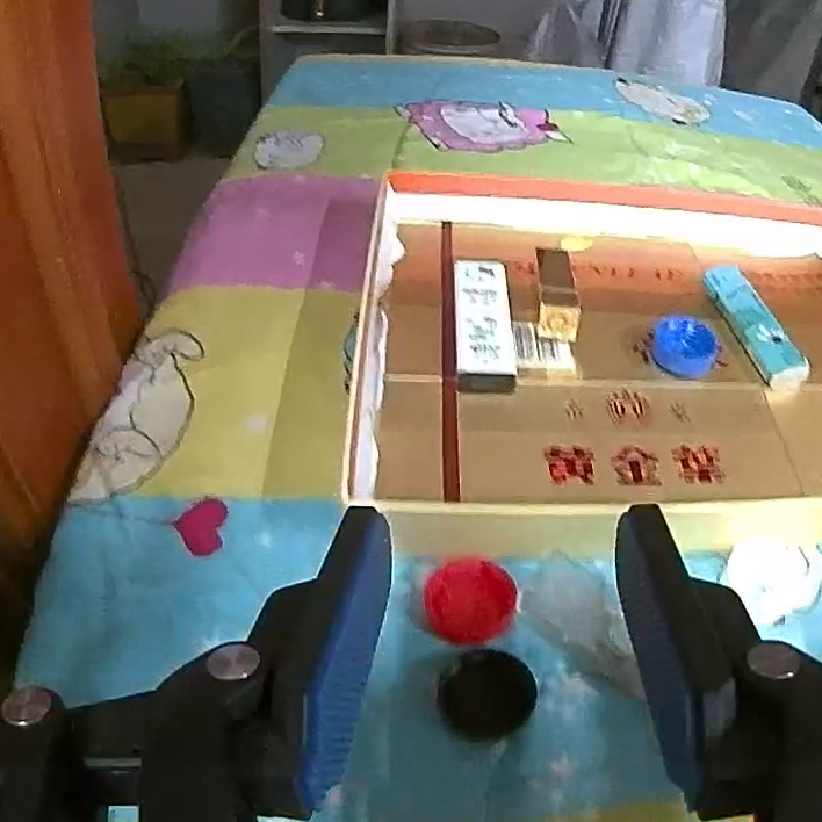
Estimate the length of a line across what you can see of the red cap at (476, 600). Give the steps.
Physical span: about 3.1 cm
Edges: (422, 600), (518, 600)
Apparent span = 518 - 422 = 96 px
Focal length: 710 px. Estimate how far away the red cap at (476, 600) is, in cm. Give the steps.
Distance from the camera = focal length * physical span / apparent span = 710 * 3.1 / 96 = 22.9 cm
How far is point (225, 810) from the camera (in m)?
0.054
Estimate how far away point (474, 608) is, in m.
0.220
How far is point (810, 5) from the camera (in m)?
1.381
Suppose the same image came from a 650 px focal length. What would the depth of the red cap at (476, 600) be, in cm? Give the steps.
Distance from the camera = focal length * physical span / apparent span = 650 * 3.1 / 96 = 21.0 cm
